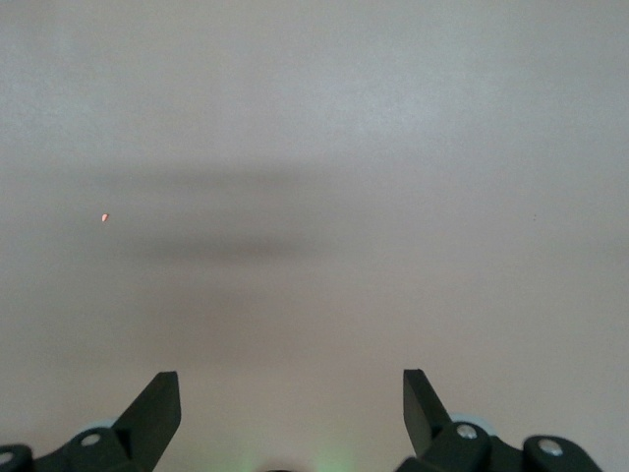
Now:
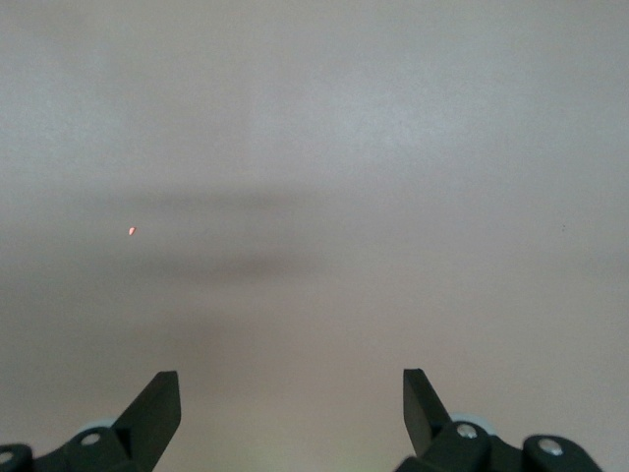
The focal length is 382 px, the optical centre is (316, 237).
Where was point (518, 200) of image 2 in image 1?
[490, 189]
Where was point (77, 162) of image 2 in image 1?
[47, 148]
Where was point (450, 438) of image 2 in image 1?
on the gripper
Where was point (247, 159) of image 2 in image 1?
[218, 146]
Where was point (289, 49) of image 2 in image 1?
[258, 34]
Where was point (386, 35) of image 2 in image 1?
[357, 20]
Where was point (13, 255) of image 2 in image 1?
out of view
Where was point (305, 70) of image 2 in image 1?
[275, 55]
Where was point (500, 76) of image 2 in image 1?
[473, 63]
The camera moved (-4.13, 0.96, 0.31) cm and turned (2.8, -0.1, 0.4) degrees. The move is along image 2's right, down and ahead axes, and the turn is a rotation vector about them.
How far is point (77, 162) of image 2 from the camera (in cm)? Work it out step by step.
Same point in image 1: (47, 148)
Lens distortion: small
With the camera's turn undone = (47, 148) rotated by (-2.8, 0.1, -0.4) degrees = (50, 169)
Parallax in x = 50 − 77 = -27 px
Pixels from centre = 50 − 316 = -266 px
Depth = (focal length × move right − pixels from centre × move ahead) / parallax = (382 × (-4.13) − (-266) × 0.31) / (-27) = (-1577.66 − (-82.46)) / (-27) = -1495.2 / (-27) = 55.4 cm
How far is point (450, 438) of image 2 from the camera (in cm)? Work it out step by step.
Same point in image 1: it moves with the camera, so can't triangulate
Estimated depth ≈ 10.2 cm
